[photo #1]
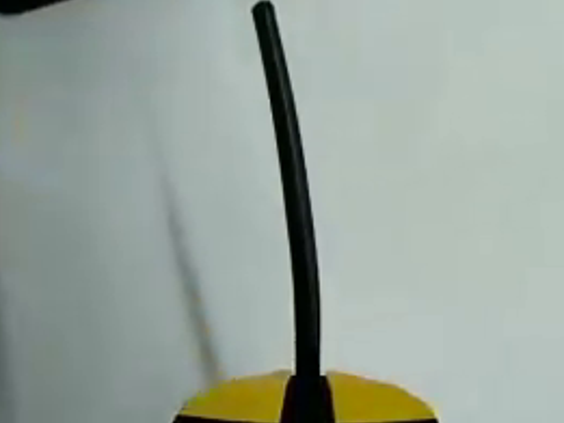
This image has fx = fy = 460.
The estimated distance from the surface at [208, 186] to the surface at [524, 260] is 17 cm.
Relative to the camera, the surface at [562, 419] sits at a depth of 18 cm.
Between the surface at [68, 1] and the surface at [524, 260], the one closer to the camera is the surface at [524, 260].
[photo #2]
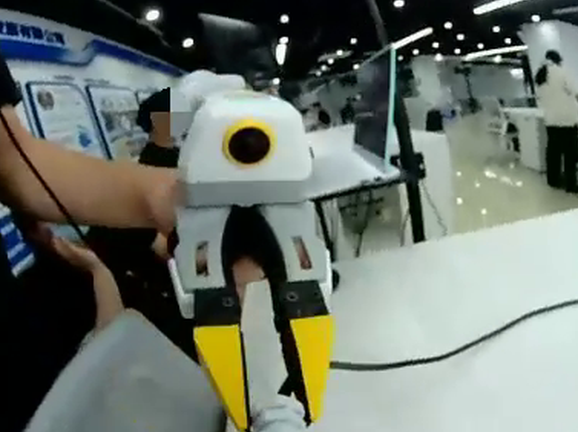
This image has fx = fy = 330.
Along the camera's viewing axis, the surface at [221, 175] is 17 cm out.
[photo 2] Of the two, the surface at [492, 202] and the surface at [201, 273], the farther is the surface at [492, 202].
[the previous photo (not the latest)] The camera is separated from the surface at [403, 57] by 28 cm.
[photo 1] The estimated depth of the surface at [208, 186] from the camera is 22 cm.
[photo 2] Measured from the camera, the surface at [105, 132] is 212 cm away.
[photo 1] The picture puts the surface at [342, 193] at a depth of 23 cm.
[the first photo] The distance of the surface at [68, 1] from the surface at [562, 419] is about 40 cm.
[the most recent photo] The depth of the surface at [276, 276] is 17 cm.
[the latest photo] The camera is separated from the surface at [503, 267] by 47 cm.
